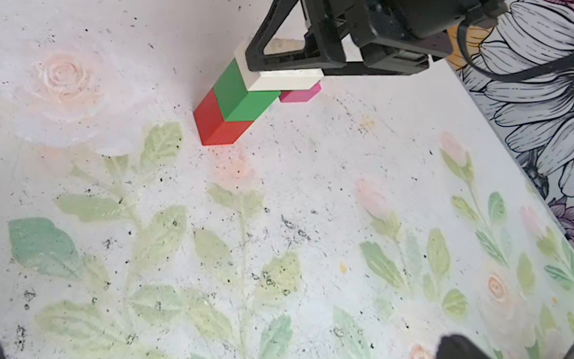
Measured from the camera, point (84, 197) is twenty-nine centimetres away.
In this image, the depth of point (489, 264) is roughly fifty-three centimetres.
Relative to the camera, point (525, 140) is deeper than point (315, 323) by thirty-seven centimetres.
